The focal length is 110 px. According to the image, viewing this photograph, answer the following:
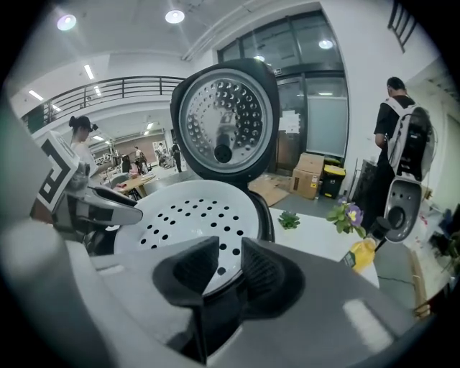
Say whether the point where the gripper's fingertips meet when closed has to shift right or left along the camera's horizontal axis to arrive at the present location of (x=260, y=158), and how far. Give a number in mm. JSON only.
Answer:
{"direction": "right", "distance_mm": 67}

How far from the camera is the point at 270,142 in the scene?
0.628 ft

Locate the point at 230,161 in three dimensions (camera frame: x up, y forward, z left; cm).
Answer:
(5.7, 25.8, 0.2)

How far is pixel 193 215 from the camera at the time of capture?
16.6 centimetres

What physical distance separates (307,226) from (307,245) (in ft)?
0.280

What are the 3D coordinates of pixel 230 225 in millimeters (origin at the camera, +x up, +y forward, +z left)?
(-57, 147, 0)

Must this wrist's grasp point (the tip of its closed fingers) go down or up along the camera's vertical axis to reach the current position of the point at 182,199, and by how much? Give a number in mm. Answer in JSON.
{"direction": "up", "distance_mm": 25}

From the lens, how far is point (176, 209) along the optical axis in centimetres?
17.4

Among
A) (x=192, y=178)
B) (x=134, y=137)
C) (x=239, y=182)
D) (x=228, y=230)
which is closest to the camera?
(x=228, y=230)

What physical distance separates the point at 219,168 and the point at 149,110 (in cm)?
405.2

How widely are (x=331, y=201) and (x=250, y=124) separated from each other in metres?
2.244

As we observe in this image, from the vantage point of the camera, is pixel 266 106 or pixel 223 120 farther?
pixel 223 120

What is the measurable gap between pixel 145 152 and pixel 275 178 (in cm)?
704.1

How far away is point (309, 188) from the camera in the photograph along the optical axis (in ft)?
5.356

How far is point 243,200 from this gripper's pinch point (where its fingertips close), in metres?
0.058

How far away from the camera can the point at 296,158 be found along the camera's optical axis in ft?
7.849

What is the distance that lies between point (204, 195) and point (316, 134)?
2768mm

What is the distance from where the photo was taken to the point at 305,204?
1.569m

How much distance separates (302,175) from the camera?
166.5 cm

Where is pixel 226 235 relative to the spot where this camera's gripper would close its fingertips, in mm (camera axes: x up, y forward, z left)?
(-15, 32, -1)

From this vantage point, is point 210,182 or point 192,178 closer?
point 210,182

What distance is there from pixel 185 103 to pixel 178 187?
203mm

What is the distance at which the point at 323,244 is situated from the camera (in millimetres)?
258

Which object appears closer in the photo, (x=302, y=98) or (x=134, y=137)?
(x=302, y=98)

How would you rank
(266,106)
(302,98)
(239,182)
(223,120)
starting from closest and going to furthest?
(266,106), (223,120), (239,182), (302,98)

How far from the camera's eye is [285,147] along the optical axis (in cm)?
247.8

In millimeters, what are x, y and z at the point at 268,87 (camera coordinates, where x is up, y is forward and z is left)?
(165, 141, -63)
